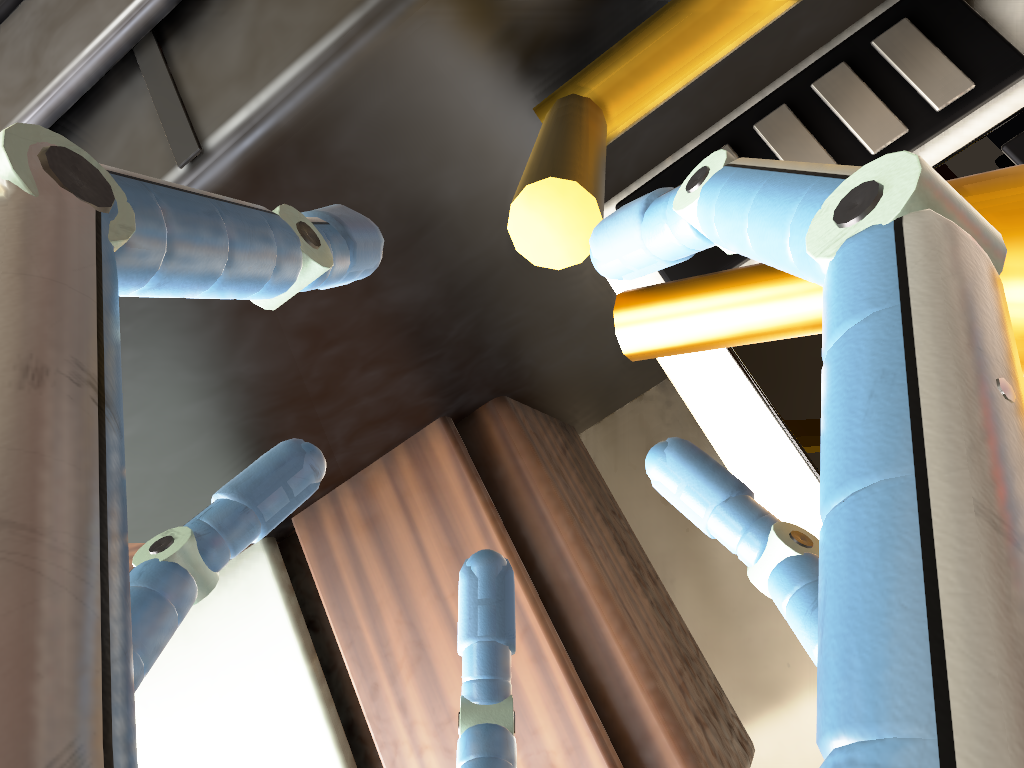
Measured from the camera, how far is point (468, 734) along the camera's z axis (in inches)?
6.48

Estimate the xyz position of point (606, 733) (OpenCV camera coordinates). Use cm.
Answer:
(10.8, 39.9, 81.8)

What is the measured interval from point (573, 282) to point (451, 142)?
0.306 m

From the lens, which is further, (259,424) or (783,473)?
(259,424)

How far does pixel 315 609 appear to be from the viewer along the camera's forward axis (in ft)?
3.393

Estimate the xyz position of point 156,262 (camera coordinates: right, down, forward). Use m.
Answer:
(-0.040, -0.014, 0.081)

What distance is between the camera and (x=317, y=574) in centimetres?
98.5

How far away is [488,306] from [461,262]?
10.2 cm

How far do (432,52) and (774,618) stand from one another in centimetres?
109.9

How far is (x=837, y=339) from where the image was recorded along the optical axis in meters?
0.066

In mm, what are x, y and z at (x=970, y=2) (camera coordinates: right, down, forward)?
(355, -295, 555)

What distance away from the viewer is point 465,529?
91.1cm

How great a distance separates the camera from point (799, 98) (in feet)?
1.897

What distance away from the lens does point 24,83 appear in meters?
0.503

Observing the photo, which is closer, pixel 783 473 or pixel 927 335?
pixel 927 335

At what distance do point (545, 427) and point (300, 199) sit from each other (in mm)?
649

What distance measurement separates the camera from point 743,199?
0.327 feet

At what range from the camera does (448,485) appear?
0.932m

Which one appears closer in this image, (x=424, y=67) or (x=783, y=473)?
(x=424, y=67)

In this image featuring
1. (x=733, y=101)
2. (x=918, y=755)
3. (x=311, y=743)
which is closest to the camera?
(x=918, y=755)

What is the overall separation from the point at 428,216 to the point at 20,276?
54.9 centimetres

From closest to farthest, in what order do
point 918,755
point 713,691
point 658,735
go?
point 918,755 → point 658,735 → point 713,691

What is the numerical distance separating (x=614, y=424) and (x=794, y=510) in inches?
34.06
